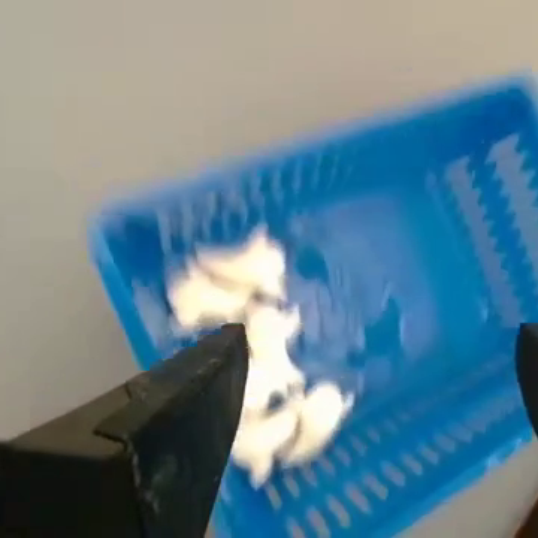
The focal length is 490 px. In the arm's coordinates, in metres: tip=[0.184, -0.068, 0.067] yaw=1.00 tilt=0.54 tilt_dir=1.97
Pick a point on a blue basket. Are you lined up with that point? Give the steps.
Blue basket: at (416, 208)
Spot straight below the gripper: (294, 329)
Gap right in the image ≈ 0.056 m
Gap up in the image ≈ 0.052 m
Image right, in the arm's axes = (cos(yaw), sin(yaw)) = (cos(1.00), sin(1.00)) = (0.540, 0.841)
Image up, in the arm's axes = (-sin(yaw), cos(yaw)) = (-0.841, 0.540)
Move = gap right × image right + gap up × image up = 0.056 × (0.540, 0.841) + 0.052 × (-0.841, 0.540) = (-0.013, 0.075) m
Goal = tip + move = (0.184, -0.068) + (-0.013, 0.075) = (0.171, 0.007) m
Distance to move = √((-0.013)² + 0.075²) = 0.076 m
Lined up (within 0.02 m)? 0.076 ≥ 0.02, so no
